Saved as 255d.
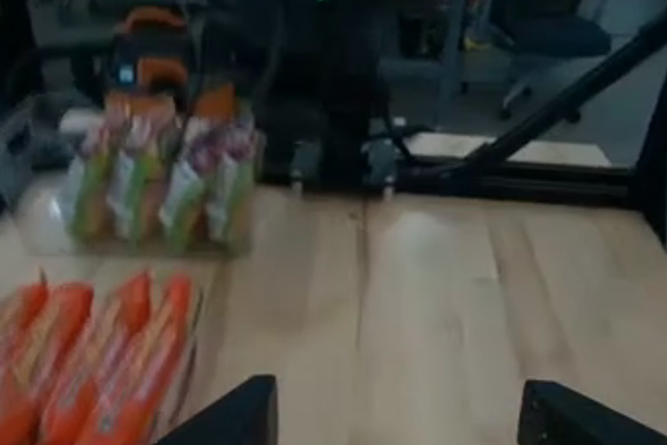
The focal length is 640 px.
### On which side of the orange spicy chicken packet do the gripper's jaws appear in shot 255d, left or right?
right

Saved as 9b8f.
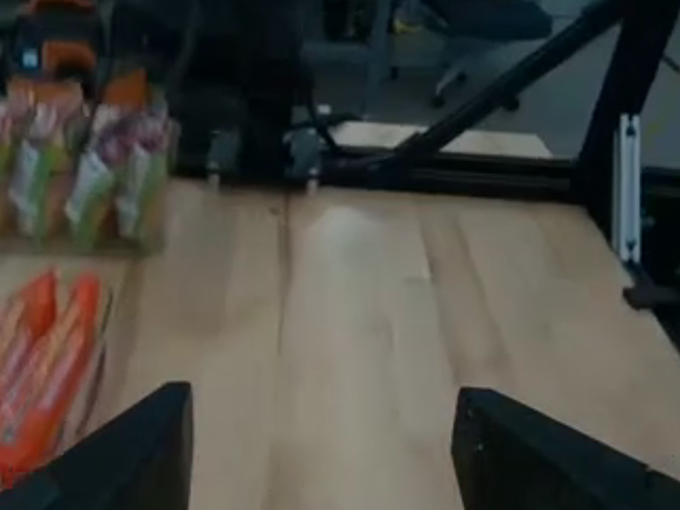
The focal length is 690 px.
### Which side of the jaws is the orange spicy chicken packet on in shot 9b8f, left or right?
left

